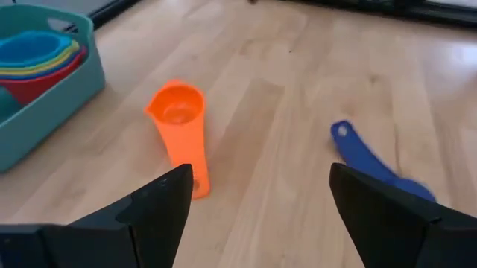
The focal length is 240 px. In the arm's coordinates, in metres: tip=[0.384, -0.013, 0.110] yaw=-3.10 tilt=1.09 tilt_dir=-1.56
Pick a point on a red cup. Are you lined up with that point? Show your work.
Red cup: at (25, 89)
Spot straight below the gripper: (246, 256)
Offset right in the image ≈ -0.231 m
Offset up in the image ≈ 0.144 m
Image right, in the arm's axes = (cos(yaw), sin(yaw)) = (cos(-3.10), sin(-3.10)) = (-0.999, -0.042)
Image up, in the arm's axes = (-sin(yaw), cos(yaw)) = (0.042, -0.999)
Move = offset right · image right + offset up · image up = -0.231 · (-0.999, -0.042) + 0.144 · (0.042, -0.999) = (0.237, -0.134) m
Goal = tip + move = (0.384, -0.013) + (0.237, -0.134) = (0.621, -0.147) m
Distance to move = √(0.237² + (-0.134)²) = 0.272 m
Lined up (within 0.02 m)? 0.272 ≥ 0.02, so no
